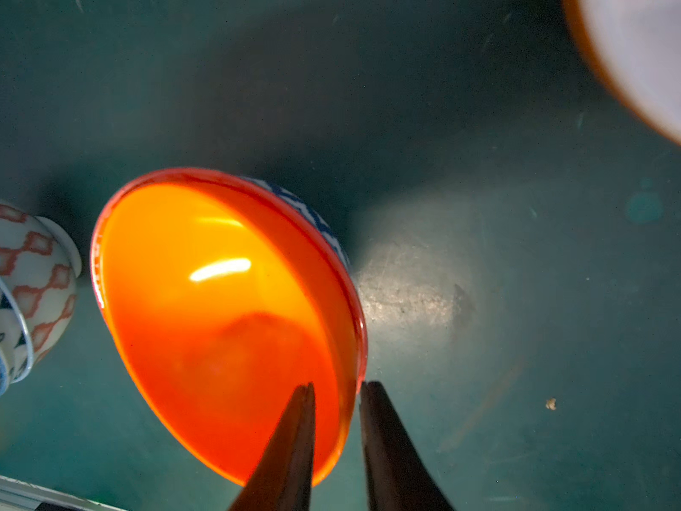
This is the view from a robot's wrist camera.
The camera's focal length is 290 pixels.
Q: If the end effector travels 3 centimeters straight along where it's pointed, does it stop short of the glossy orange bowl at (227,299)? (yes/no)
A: yes
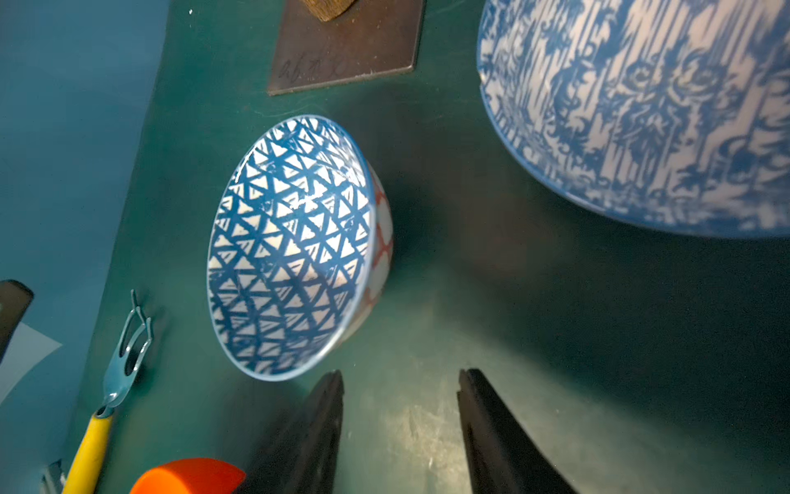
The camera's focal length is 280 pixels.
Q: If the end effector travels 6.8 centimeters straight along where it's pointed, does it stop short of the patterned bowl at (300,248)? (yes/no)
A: yes
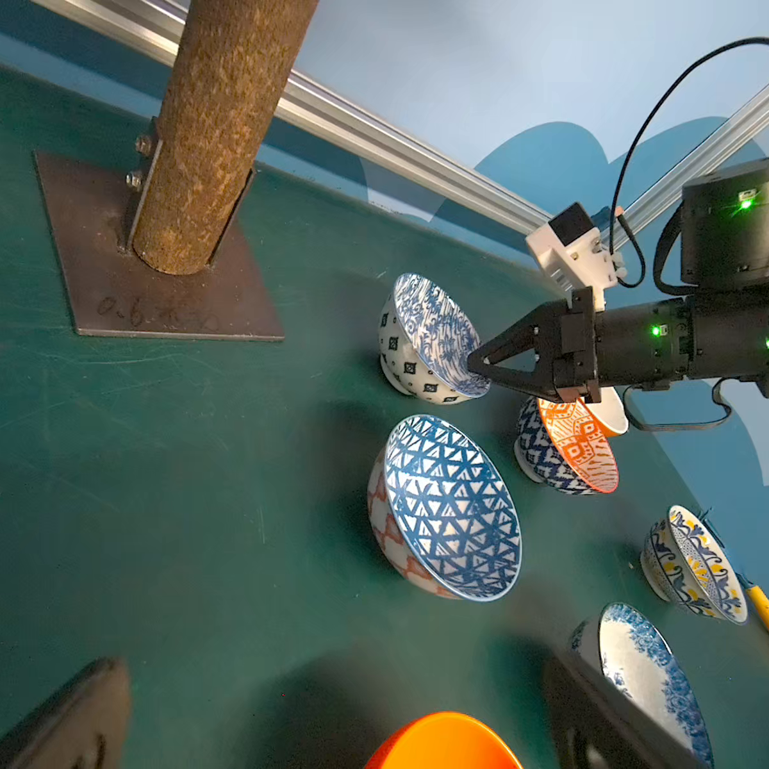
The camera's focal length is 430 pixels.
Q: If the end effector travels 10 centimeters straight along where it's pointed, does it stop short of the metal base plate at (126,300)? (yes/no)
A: yes
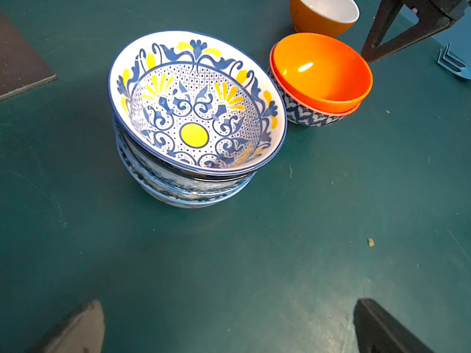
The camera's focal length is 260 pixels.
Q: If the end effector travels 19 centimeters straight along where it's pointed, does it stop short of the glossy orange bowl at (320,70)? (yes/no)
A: yes
